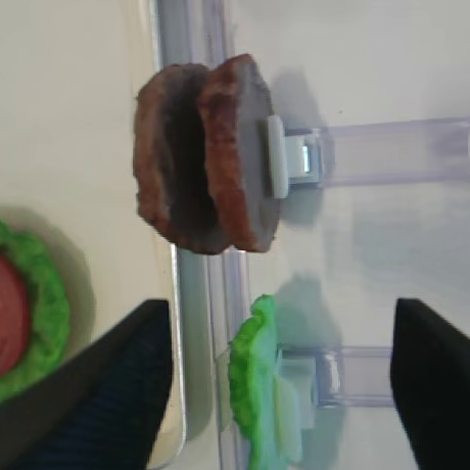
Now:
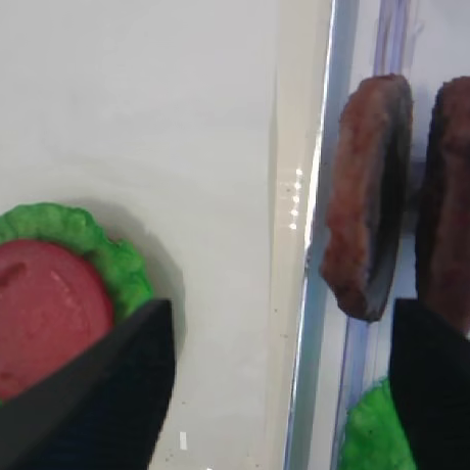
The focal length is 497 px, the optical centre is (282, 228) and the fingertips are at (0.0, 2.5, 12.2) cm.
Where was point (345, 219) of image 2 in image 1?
[142, 168]
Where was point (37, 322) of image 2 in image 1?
out of view
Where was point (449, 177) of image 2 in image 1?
[204, 125]
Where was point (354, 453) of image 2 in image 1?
[237, 373]
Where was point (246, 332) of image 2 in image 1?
[143, 295]
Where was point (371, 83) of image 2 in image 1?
[162, 70]
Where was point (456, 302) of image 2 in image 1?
[231, 217]
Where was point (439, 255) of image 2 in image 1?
[210, 182]
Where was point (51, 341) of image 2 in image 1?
out of view
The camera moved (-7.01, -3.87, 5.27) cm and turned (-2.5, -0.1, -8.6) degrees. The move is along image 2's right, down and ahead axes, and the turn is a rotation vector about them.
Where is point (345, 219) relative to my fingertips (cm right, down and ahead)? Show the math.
Same point in image 1: (142, 168)
Lens distortion: small
Corrected for the turn = (142, 168) rotated by (2.5, 0.1, 8.6) degrees = (154, 126)
Disparity in x = 154 - 345 = -191 px
Pixels from centre = 154 - 282 = -128 px
Depth = (focal length * move right - pixels from centre * move ahead) / disparity = (497 * (-7.01) - (-128) * 5.27) / (-191) = (-3483.97 - (-674.56)) / (-191) = -2809.41 / (-191) = 14.7 cm
Right of the camera = (x - centre x) * depth / focal length = (345 - 282) * 14.7 / 497 = 1.9 cm
Down from the camera = (y - centre y) * depth / focal length = (219 - 228) * 14.7 / 497 = -0.3 cm
From the fingertips = (right, down, depth) - fingertips = (1.9, -0.3, 14.7) - (0.0, 2.5, 12.2) = (1.9, -2.8, 2.5) cm
Would closing now pinch that exact spot? no
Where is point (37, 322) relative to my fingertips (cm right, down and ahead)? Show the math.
Same point in image 1: out of view, so can't triangulate
Depth by eye: about 24.0 cm
Right of the camera = (x - centre x) * depth / focal length = (37 - 282) * 24.0 / 497 = -11.8 cm
Down from the camera = (y - centre y) * depth / focal length = (322 - 228) * 24.0 / 497 = 4.5 cm
From the fingertips = (right, down, depth) - fingertips = (-11.8, 4.5, 24.0) - (0.0, 2.5, 12.2) = (-11.8, 2.0, 11.8) cm
Would closing now pinch that exact spot? no
